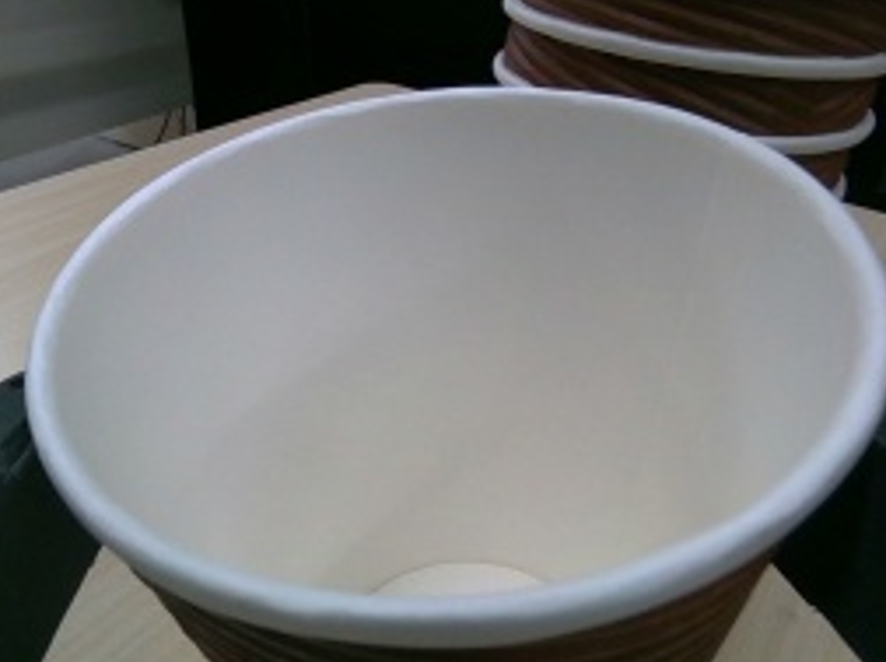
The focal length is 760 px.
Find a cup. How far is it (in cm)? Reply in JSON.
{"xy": [453, 359], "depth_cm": 12.6}
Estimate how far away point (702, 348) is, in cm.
9.3
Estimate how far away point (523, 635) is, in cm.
5.1
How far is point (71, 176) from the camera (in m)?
0.49
